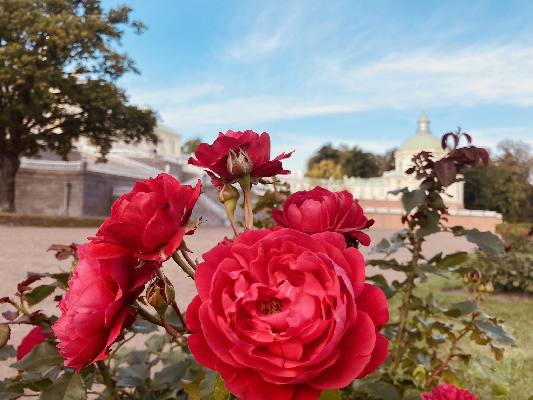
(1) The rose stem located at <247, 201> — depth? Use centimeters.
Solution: 35.5 centimeters
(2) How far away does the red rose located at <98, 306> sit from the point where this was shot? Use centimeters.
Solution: 34.8 centimeters
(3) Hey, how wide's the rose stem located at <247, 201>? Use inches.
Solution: 0.2 inches
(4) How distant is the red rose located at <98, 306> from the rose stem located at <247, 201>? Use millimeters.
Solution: 122 millimeters
